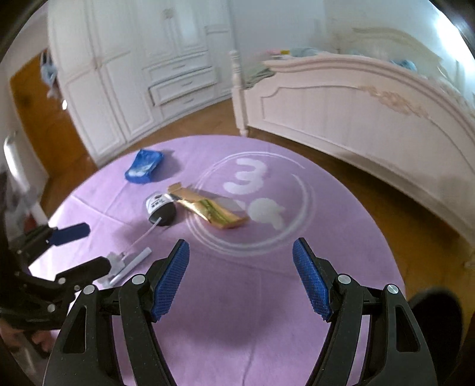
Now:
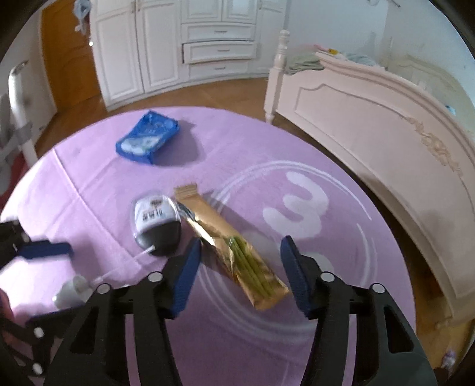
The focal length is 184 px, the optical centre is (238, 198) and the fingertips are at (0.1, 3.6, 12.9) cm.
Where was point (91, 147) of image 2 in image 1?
[103, 185]
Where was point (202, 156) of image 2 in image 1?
[182, 167]
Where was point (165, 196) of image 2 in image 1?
[163, 193]
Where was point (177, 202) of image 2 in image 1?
[171, 194]
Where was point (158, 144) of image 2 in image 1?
[152, 167]
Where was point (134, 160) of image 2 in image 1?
[138, 182]
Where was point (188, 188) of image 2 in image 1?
[175, 185]
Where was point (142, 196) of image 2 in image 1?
[149, 196]
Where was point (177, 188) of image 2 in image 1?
[169, 186]
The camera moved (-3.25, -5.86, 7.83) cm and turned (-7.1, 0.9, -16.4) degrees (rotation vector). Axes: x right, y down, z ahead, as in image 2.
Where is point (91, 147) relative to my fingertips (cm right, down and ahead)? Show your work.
In image 1: (103, 185)
Lens distortion: large, but it has little effect on this depth
With the camera's turn undone = (103, 185) rotated by (7.1, -0.9, 16.4) degrees = (107, 122)
Shift in y = 122 - 147 = -25 px
Pixels from centre = 122 - 198 = -76 px
Depth = (focal length · move down - pixels from centre · move ahead) / shift = (184 · (-5.86) - (-76) · 7.83) / (-25) = (-1078.24 - (-595.08)) / (-25) = -483.16 / (-25) = 19.3 cm
Right of the camera ≈ -21.1 cm
Down from the camera ≈ -7.3 cm
Offset = (right, down, depth) - fingertips = (-21.1, -7.3, 19.3) - (0.1, 3.6, 12.9) = (-21.2, -10.9, 6.4) cm
Would the fingertips close on that exact spot? no
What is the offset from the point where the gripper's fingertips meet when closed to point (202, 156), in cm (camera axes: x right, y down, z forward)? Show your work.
In image 1: (182, 167)
Lens distortion: small
With the camera's turn undone = (182, 167) rotated by (7.1, -0.9, 16.4) degrees = (192, 127)
Shift in y = 127 - 156 = -29 px
Pixels from centre = 127 - 198 = -71 px
Depth = (focal length · move down - pixels from centre · move ahead) / shift = (184 · (-5.86) - (-71) · 7.83) / (-29) = (-1078.24 - (-555.93)) / (-29) = -522.31 / (-29) = 18.0 cm
Right of the camera ≈ -3.7 cm
Down from the camera ≈ -4.3 cm
Offset = (right, down, depth) - fingertips = (-3.7, -4.3, 18.0) - (0.1, 3.6, 12.9) = (-3.8, -7.9, 5.1) cm
Would the fingertips close on that exact spot? no
